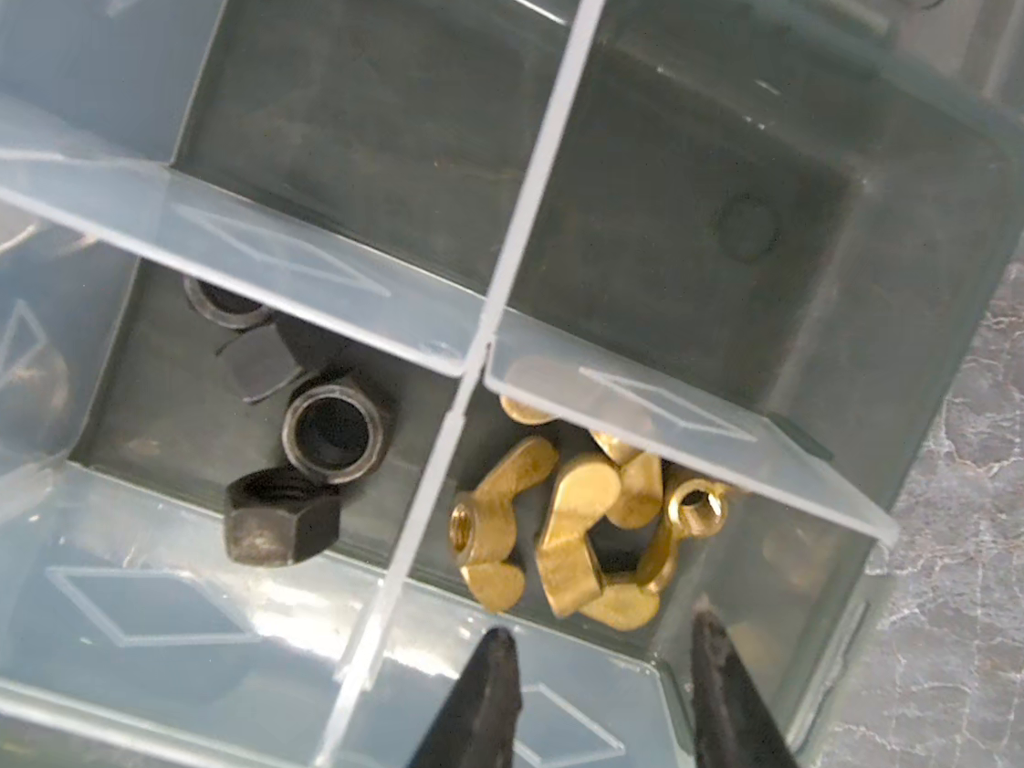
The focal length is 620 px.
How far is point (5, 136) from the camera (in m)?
0.085
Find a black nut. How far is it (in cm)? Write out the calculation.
Pixel: (282, 510)
Endpoints: (282, 467), (282, 565)
Apparent span = 565 - 467 = 98 px
True span ≈ 2.0 cm
Distance from the camera = focal length · true span / apparent span = 620 · 2.0 / 98 = 12.7 cm
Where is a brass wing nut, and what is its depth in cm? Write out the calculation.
Pixel: (483, 514)
Endpoints: (475, 597), (514, 446)
Apparent span = √((514 - 475)² + (597 - 446)²) = 156 px
True span ≈ 3.4 cm
Distance from the camera = focal length · true span / apparent span = 620 · 3.4 / 156 = 13.5 cm
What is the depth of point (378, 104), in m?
0.131
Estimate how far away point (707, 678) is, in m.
0.082
